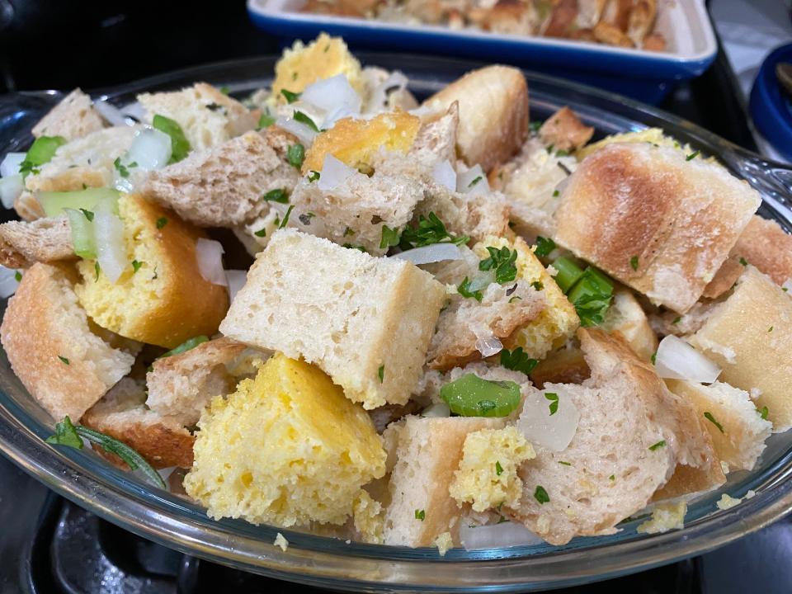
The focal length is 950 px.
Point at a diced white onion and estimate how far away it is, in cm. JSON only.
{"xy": [497, 536], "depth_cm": 22.1}
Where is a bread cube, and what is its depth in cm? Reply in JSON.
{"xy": [339, 313], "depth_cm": 21.9}
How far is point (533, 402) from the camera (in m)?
0.221
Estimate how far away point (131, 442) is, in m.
0.230
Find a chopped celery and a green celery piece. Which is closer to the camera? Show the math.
Chopped celery: at (79, 200), depth: about 25.8 cm
Green celery piece: at (481, 397), depth: about 21.9 cm
Compare the depths: 21.9 < 25.8
Closer: green celery piece
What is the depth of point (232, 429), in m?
0.217
